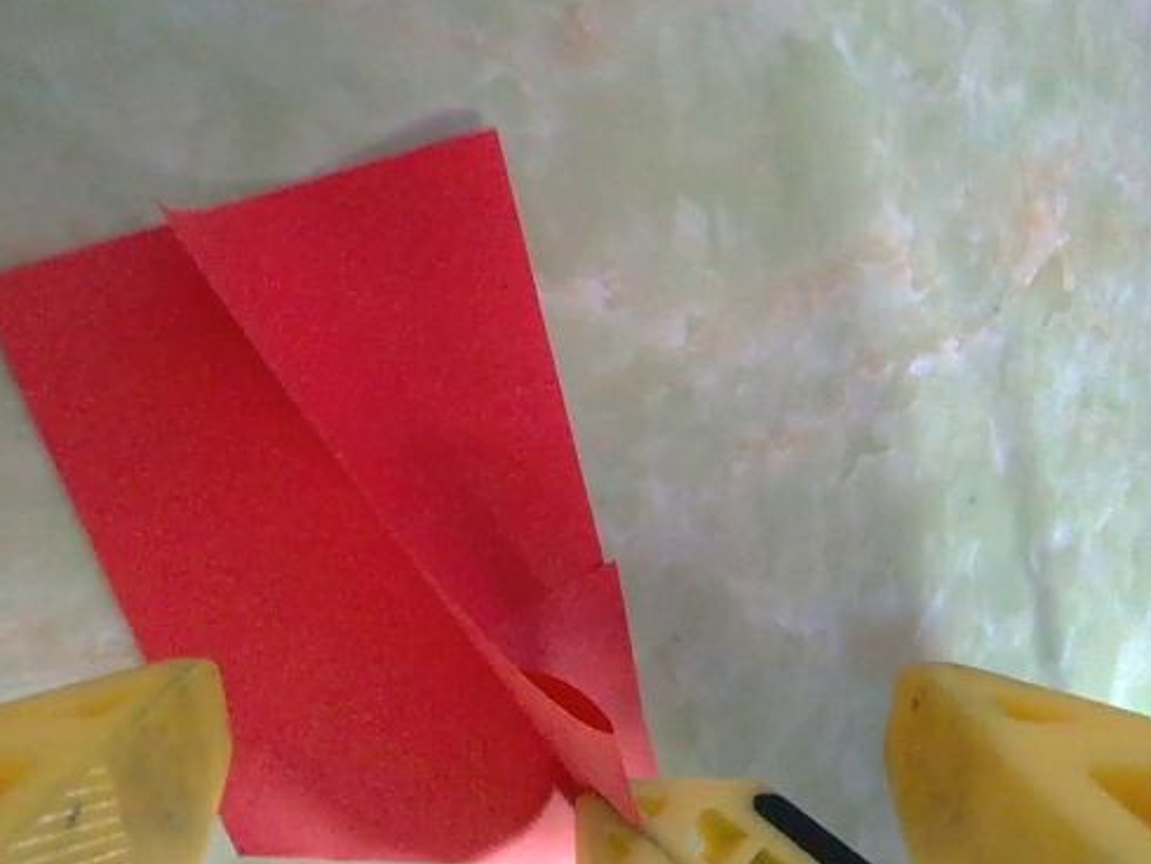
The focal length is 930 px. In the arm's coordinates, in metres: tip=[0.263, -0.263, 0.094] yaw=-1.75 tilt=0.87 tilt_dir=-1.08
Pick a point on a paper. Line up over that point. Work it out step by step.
Paper: at (337, 508)
Going straight down, the gripper lands at: (227, 528)
Offset right in the image: about 0.021 m
Offset up in the image: about 0.002 m
Image right, in the arm's axes = (cos(yaw), sin(yaw)) = (cos(-1.75), sin(-1.75)) = (-0.178, -0.984)
Image up, in the arm's axes = (-sin(yaw), cos(yaw)) = (0.984, -0.178)
Move = offset right * image right + offset up * image up = 0.021 * (-0.178, -0.984) + 0.002 * (0.984, -0.178) = (-0.002, -0.021) m
Target = tip + move = (0.263, -0.263) + (-0.002, -0.021) = (0.261, -0.284) m
Distance to move = sqrt((-0.002)^2 + (-0.021)^2) = 0.021 m
Lined up before moving (within 0.02 m)? 0.021 >= 0.02, so no
